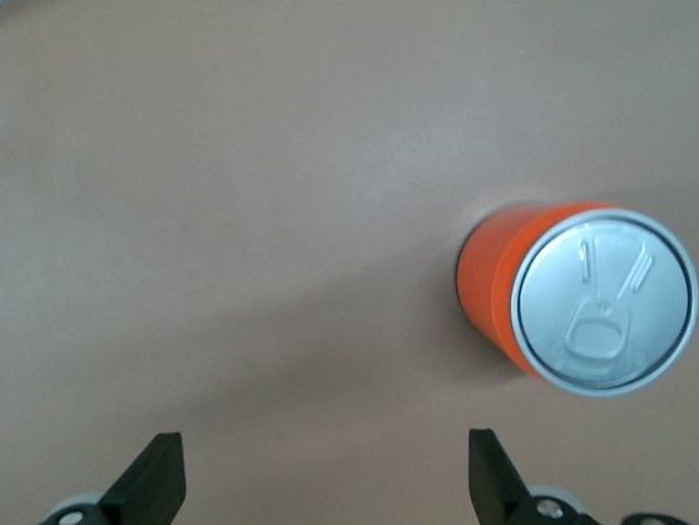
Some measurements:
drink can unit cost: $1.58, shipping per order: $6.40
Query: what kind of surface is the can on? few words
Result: Plain, smooth greyish-beige surface
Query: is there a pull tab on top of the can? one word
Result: Yes
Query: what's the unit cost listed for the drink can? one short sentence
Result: The drink can's unit cost is $1.58.
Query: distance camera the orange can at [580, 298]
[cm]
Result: 41.7 cm
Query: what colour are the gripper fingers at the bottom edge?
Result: Black
